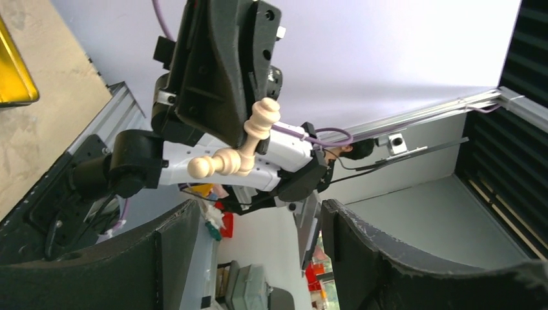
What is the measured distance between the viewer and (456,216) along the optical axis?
3042 mm

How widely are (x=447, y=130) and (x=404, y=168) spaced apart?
2.060 feet

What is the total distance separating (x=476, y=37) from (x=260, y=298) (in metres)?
2.039

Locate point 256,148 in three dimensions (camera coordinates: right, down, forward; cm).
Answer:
(-1.2, -0.5, 16.1)

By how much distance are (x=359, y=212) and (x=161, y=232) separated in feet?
11.620

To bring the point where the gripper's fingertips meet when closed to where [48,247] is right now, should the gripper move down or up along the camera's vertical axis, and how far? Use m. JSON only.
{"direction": "down", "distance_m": 0.090}

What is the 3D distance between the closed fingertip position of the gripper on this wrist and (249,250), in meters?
3.038

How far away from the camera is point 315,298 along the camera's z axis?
258.3 cm

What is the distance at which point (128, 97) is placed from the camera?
64.8 cm

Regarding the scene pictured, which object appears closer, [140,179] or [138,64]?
[140,179]

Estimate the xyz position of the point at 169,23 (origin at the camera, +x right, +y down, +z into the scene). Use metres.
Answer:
(-0.225, -0.278, 0.571)

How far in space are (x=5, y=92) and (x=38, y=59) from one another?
116 millimetres

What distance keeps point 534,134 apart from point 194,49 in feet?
9.152

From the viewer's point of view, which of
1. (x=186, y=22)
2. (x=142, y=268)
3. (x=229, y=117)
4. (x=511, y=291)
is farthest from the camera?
(x=186, y=22)

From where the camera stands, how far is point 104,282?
2.56 inches

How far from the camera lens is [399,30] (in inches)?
24.48

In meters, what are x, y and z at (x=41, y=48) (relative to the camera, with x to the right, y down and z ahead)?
(-0.378, -0.174, 0.438)

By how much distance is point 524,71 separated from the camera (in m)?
1.927

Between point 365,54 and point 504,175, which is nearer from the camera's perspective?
point 365,54

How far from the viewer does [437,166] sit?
3295 mm

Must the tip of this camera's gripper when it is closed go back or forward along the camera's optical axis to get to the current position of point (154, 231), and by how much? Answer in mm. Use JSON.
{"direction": "back", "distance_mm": 54}

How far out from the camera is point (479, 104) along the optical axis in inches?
29.31

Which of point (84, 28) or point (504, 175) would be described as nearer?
point (84, 28)

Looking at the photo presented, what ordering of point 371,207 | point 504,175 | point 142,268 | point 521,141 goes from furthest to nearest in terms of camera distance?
point 371,207
point 504,175
point 521,141
point 142,268

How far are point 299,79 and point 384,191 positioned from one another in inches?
124.65

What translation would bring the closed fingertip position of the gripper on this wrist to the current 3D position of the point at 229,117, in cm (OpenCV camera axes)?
(-2.2, -4.9, 1.9)

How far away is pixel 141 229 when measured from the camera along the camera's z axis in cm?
9.7
